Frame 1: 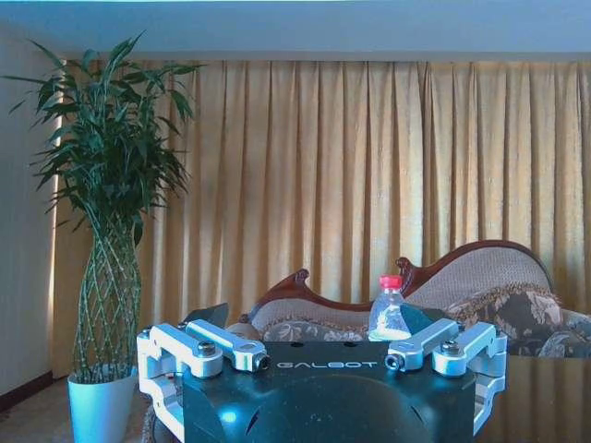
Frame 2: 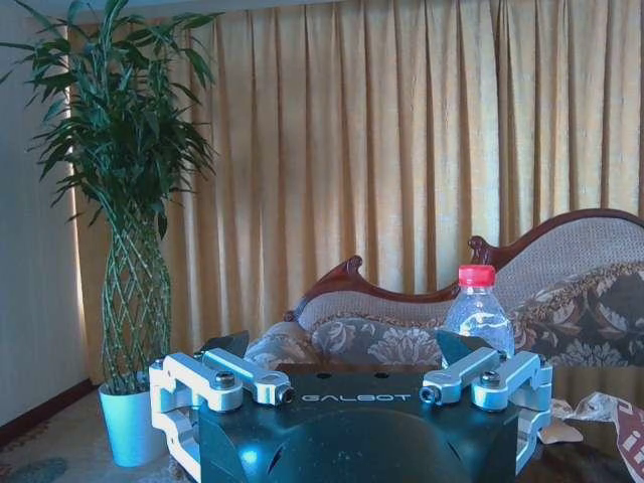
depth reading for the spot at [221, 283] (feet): 8.2
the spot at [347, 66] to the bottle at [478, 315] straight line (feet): 7.5
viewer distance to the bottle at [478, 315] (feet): 1.2
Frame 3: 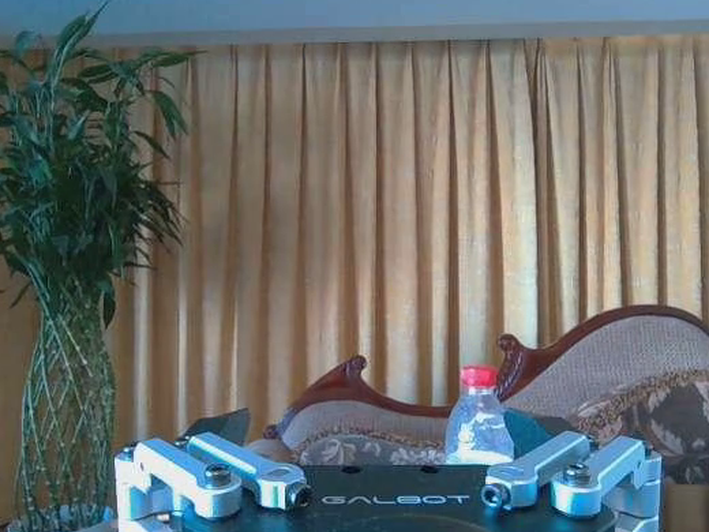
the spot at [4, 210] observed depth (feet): 6.0
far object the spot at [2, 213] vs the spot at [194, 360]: spot at [194, 360]
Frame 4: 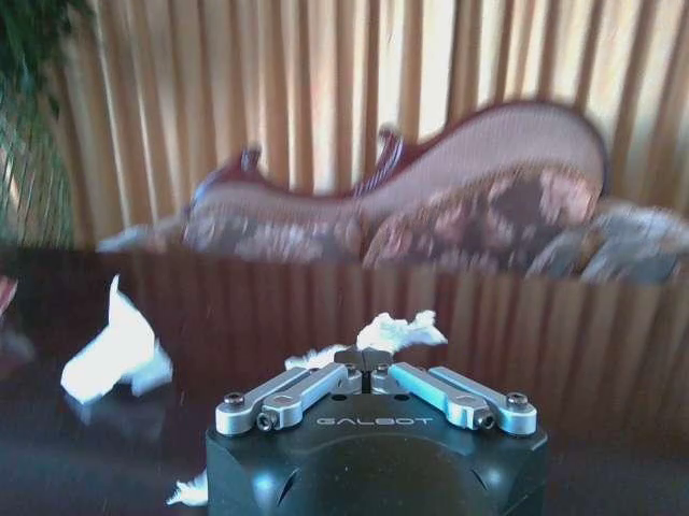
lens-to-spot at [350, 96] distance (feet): 7.0
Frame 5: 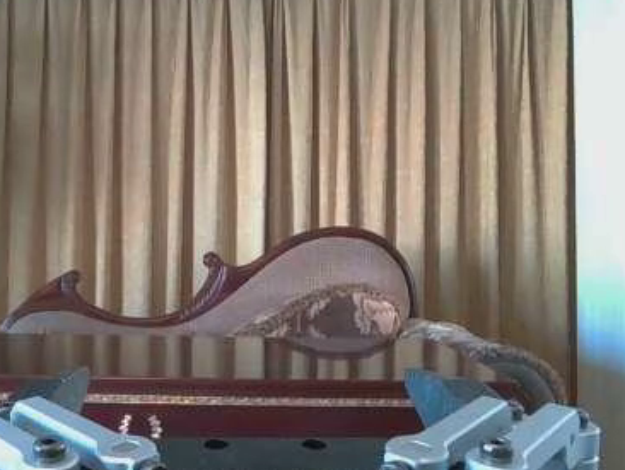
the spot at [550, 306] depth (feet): 11.2
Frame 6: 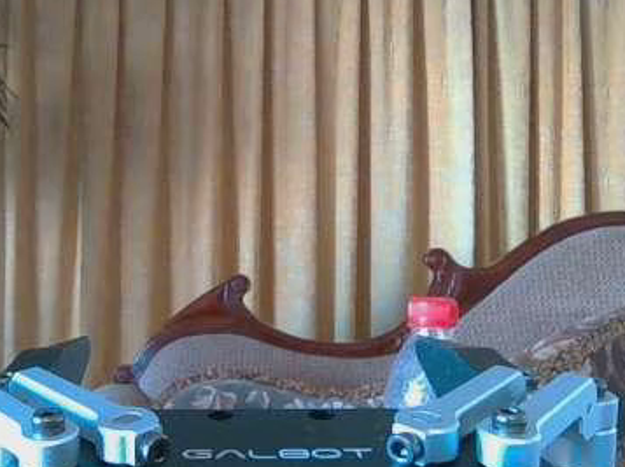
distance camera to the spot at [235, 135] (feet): 8.1
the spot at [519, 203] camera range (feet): 8.5
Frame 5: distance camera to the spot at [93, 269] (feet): 10.2
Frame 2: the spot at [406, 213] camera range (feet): 7.7
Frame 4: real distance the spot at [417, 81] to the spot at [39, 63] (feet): 5.4
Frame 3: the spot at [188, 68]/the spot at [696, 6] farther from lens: spot at [188, 68]
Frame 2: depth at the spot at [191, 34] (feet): 7.9
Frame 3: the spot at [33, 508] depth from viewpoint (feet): 5.9
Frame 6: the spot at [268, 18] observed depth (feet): 8.1
